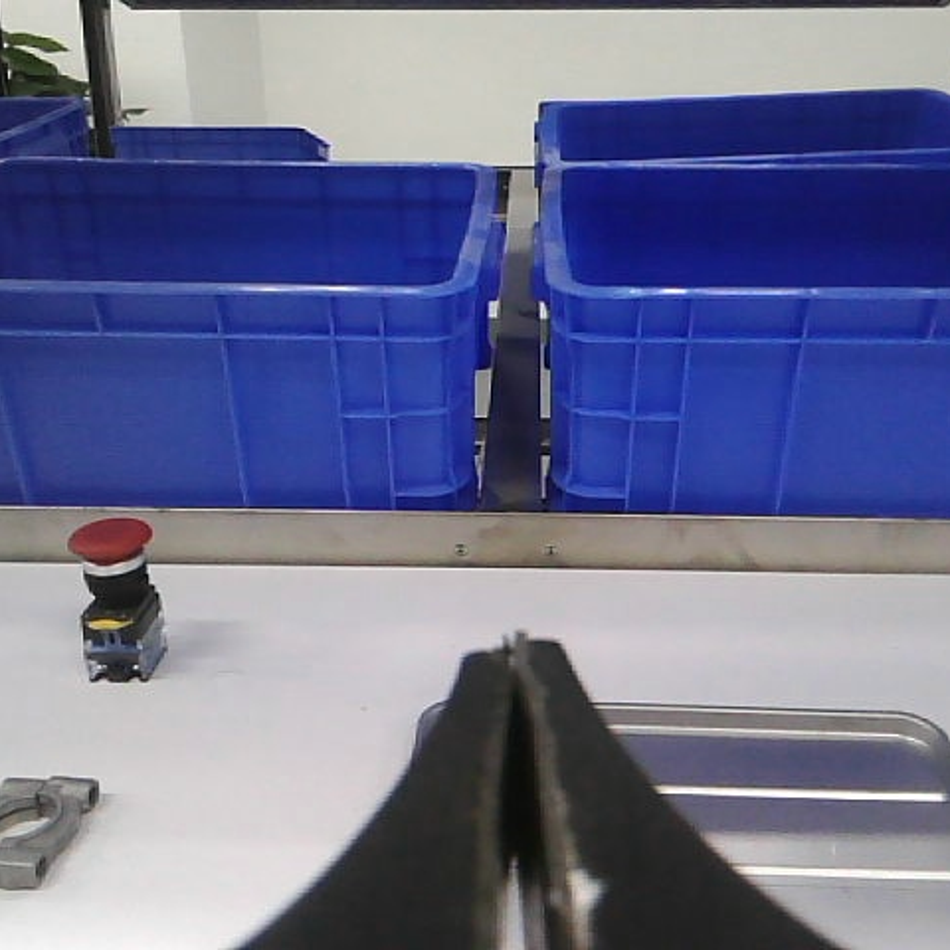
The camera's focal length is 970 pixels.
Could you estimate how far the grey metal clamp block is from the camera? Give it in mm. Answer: About 361 mm.
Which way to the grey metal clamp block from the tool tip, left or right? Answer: Left.
